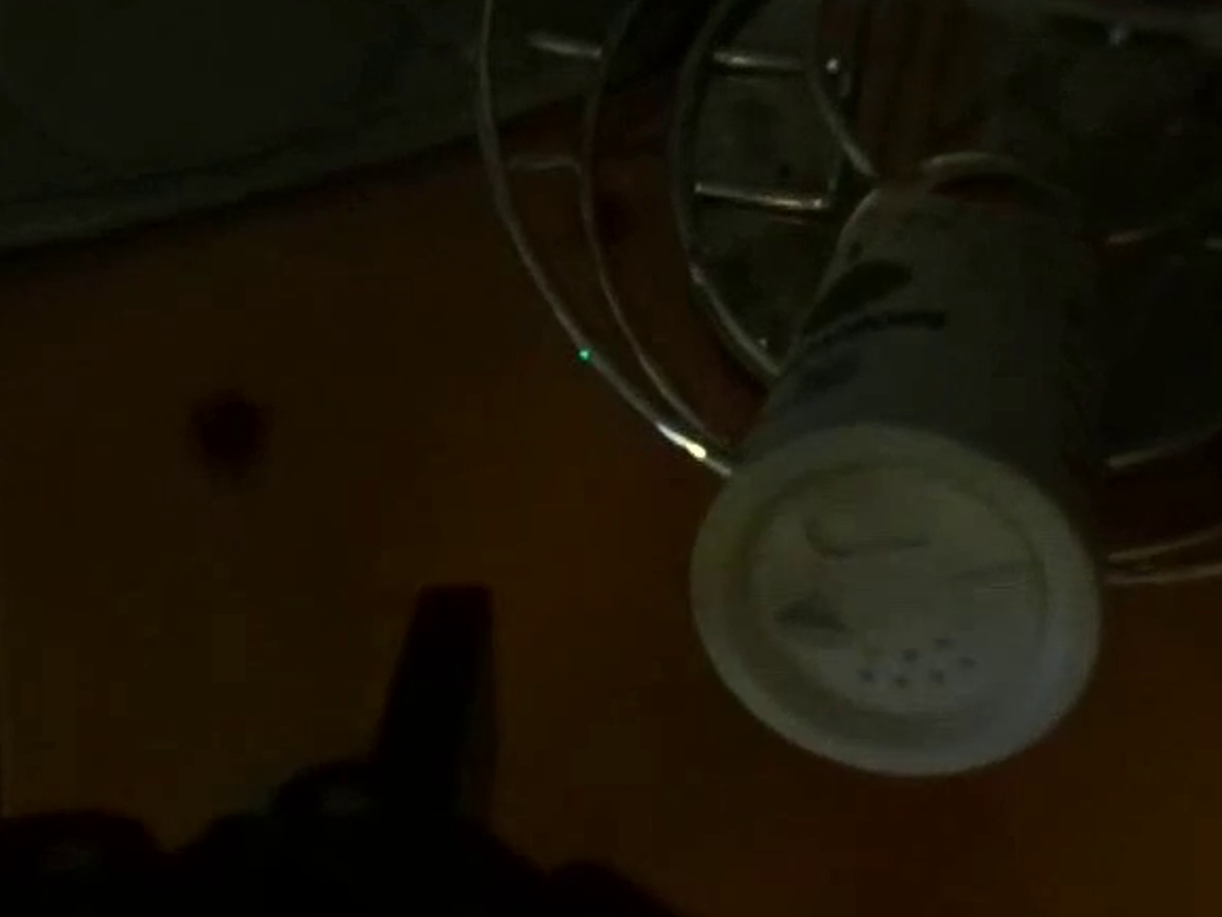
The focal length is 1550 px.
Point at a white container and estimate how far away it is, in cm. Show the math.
Location: (896, 551)
Edges: (731, 477), (1093, 470)
Size in the image = √((1093 - 731)² + (477 - 470)²) = 362 px
Real size ≈ 3.7 cm
Distance from the camera = focal length · real size / size in the image = 1550 · 3.7 / 362 = 15.8 cm
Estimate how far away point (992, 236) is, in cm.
19.0
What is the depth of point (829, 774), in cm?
23.7
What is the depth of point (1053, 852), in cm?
23.0
